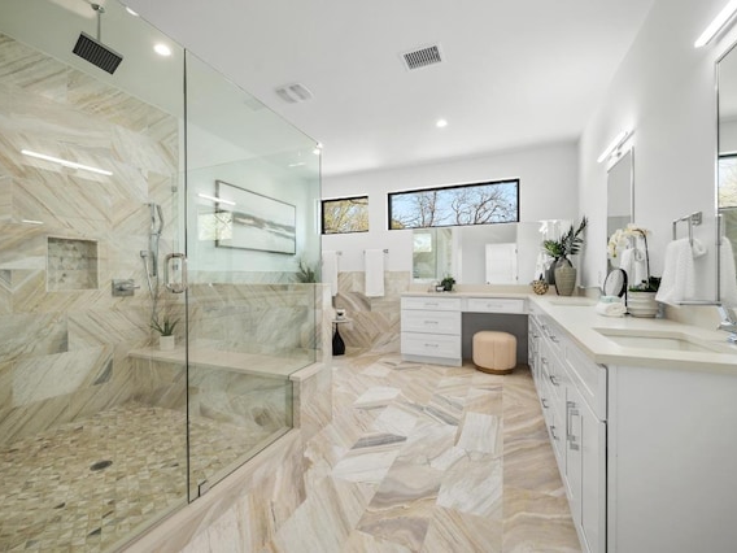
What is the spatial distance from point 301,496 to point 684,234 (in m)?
2.26

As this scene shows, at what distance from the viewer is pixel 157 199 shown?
2.62 meters

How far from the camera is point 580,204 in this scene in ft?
12.5

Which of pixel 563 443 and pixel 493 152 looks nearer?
pixel 563 443

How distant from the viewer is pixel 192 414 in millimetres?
1673

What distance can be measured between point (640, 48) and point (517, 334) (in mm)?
2900

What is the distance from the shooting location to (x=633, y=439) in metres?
1.03

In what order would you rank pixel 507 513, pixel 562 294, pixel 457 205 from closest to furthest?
pixel 507 513 < pixel 562 294 < pixel 457 205

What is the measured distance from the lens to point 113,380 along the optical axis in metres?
2.34

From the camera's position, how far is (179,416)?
1.84 meters

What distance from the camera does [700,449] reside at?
3.20ft

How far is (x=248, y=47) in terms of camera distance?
2.19 metres

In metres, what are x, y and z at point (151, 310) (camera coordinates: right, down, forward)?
(-1.66, 0.26, 2.55)

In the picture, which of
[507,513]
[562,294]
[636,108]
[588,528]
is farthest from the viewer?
[562,294]

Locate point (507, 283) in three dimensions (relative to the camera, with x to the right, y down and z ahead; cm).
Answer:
(167, 8, 415)

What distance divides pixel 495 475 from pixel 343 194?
13.5 ft

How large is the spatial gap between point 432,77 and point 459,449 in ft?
8.48

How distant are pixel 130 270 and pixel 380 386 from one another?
2.30 metres

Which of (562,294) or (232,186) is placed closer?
(232,186)

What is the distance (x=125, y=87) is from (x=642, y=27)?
10.8 feet

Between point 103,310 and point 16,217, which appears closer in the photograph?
point 16,217

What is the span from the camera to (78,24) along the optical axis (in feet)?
5.59

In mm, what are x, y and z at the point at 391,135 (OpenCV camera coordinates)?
(238, -1508, 3651)
